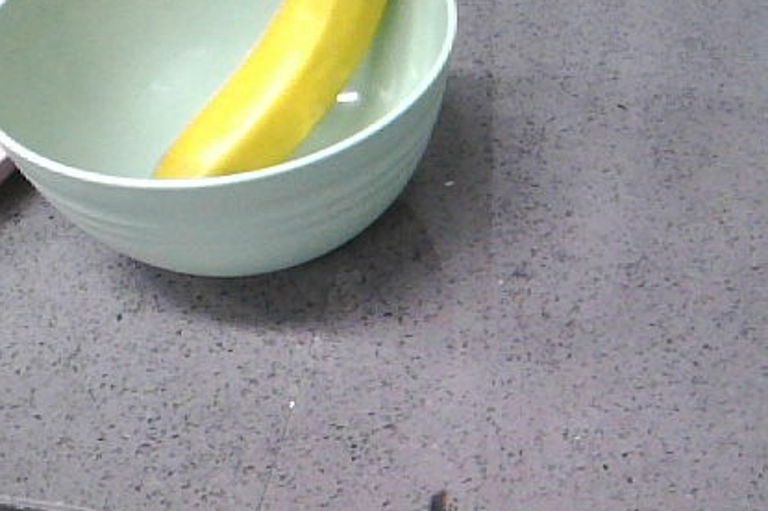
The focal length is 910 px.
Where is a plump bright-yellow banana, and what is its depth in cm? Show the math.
Position in the image: (311, 47)
Edges: (258, 41), (338, 94)
Apparent span = √((338 − 258)² + (94 − 41)²) = 96 px
Real span ≈ 4.2 cm
Distance = focal length × real span / apparent span = 910 × 4.2 / 96 = 39.8 cm
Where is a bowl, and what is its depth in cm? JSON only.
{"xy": [110, 43], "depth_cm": 43.7}
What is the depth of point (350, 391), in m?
0.375
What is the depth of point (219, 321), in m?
0.401
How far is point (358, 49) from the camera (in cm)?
41.3
